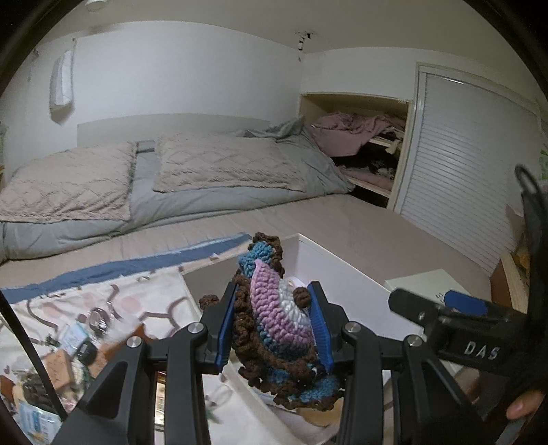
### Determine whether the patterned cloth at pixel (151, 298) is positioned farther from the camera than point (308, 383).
yes

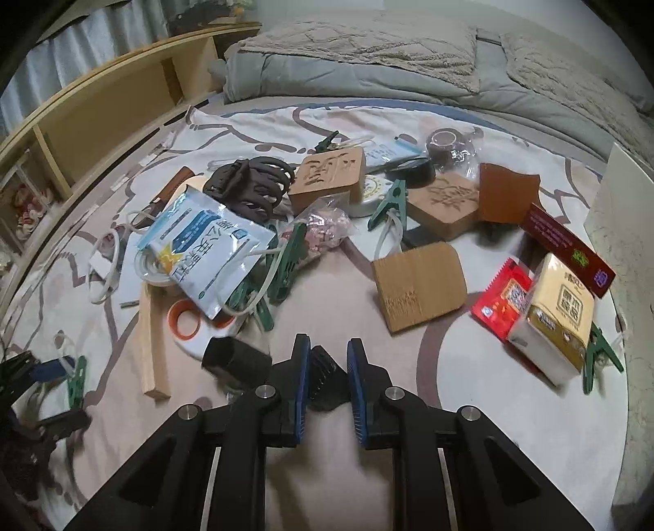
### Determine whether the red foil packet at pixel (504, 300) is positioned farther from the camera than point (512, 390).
yes

